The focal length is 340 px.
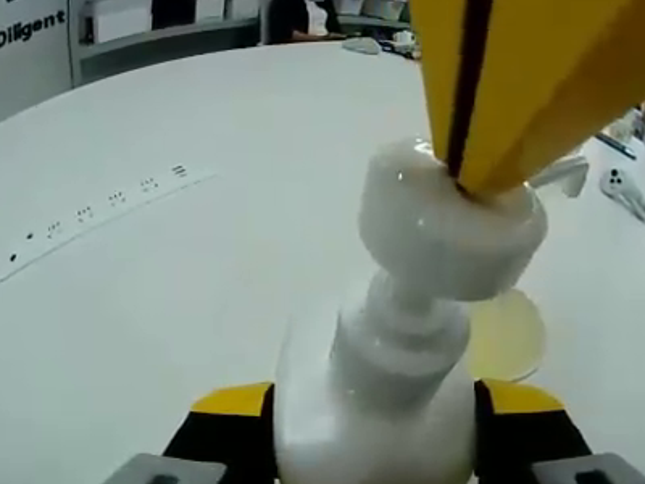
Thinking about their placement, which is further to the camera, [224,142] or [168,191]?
[224,142]

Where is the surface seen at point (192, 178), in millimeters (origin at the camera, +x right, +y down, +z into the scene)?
(-156, -74, 380)

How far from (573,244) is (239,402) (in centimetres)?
43.6

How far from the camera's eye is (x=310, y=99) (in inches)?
23.79

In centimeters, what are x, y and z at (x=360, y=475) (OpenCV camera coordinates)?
(0.7, 6.2, 7.5)

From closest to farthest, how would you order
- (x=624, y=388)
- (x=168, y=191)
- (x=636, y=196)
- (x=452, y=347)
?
(x=452, y=347), (x=624, y=388), (x=168, y=191), (x=636, y=196)

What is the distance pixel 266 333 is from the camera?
24.5 cm

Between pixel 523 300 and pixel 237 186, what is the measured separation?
31.0cm

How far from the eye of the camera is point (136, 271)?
272 mm

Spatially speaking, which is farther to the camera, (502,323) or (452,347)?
(502,323)

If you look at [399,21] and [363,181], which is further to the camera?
[399,21]

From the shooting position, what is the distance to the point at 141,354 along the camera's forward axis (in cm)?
21.8

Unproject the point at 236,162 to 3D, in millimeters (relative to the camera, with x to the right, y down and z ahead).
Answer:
(-110, -99, 412)

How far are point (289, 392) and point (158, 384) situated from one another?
16.4 centimetres

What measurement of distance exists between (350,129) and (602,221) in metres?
0.439

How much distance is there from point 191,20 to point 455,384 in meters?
2.676

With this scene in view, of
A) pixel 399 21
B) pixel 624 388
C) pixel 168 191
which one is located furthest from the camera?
pixel 399 21

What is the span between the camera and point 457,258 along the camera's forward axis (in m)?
0.049

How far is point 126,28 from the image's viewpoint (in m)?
1.478

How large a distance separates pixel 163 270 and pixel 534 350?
11.14 inches

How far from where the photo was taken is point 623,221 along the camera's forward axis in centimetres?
41.8

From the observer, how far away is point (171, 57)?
2.111 metres

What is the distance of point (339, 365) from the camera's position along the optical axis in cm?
7.9
